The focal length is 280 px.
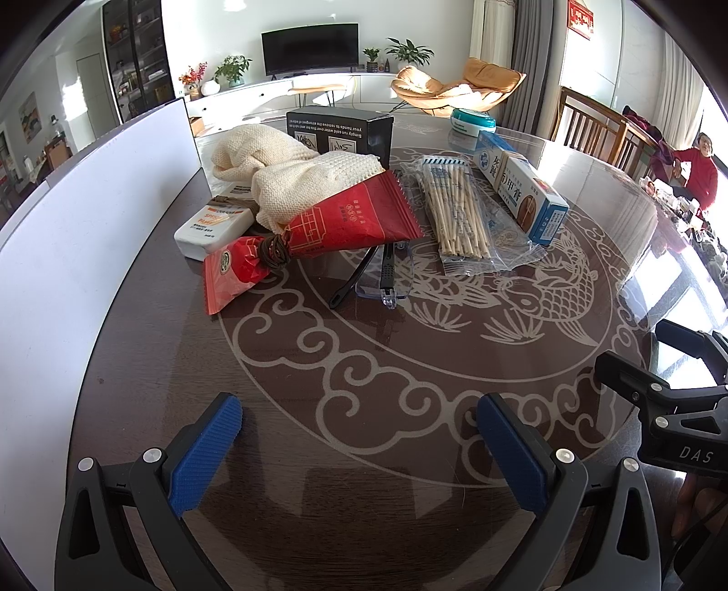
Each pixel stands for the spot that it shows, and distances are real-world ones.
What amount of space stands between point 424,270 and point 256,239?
99 mm

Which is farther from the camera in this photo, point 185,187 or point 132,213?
point 185,187

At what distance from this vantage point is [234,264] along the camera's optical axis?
14.2cm

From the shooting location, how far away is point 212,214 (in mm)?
176

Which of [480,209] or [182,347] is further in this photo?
[480,209]

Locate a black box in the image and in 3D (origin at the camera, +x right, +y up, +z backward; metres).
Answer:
(341, 132), at (-0.013, 0.157, -0.202)

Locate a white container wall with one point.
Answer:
[91, 218]

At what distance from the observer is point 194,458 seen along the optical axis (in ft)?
0.225

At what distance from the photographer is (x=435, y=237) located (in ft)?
0.588

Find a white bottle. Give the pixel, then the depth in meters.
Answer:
(214, 227), 0.165 meters

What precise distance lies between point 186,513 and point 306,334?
106 millimetres

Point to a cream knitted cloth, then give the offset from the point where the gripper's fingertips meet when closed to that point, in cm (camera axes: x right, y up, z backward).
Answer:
(282, 177), offset (-4.5, 12.0, -2.3)

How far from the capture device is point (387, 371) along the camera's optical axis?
12.5 centimetres

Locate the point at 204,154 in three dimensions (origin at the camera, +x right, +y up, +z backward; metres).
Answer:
(-0.222, 0.235, -0.314)

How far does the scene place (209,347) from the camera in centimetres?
13.3

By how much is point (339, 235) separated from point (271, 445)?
0.098 m

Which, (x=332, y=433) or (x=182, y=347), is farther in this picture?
(x=182, y=347)

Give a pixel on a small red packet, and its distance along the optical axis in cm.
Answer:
(232, 273), 14.2 cm

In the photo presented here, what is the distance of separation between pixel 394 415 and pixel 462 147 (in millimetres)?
341

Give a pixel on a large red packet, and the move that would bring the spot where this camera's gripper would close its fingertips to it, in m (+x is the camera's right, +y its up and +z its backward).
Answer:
(355, 218), offset (-0.001, 0.081, 0.004)

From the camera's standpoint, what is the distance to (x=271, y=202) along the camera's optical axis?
0.146 metres

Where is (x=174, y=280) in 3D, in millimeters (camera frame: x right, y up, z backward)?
(-125, 25, -163)

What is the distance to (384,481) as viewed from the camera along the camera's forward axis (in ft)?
0.316
